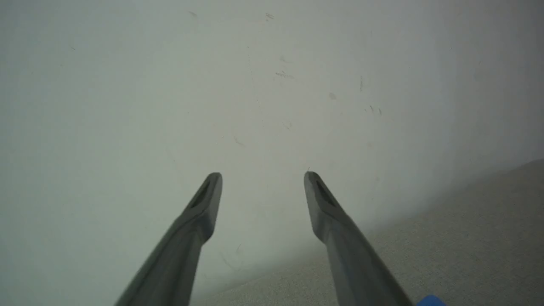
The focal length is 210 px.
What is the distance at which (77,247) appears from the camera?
1.371 feet

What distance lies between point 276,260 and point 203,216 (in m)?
0.481

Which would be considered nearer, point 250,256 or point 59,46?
point 59,46

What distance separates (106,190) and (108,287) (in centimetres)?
25.2

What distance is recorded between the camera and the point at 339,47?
0.376m

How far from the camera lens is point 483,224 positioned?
322mm

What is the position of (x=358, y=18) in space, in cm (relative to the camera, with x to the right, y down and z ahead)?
(15.5, -23.1, 36.7)

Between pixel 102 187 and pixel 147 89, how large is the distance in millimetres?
210

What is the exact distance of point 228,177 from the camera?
16.45 inches

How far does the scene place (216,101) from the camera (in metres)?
0.373

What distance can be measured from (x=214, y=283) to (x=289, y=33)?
1.842 feet

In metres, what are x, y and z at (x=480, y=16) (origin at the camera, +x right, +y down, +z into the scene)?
(0.421, -0.265, 0.391)

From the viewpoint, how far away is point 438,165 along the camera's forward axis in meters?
0.480

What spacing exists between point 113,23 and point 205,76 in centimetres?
16.6

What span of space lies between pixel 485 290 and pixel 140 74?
570 millimetres

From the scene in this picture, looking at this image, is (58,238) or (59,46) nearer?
(59,46)

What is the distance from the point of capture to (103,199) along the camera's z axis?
0.396m

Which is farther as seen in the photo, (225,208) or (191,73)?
(225,208)

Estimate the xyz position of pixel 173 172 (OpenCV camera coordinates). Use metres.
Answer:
(-0.187, 0.048, 0.400)

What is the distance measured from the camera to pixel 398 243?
0.347 m

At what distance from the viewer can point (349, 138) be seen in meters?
0.428
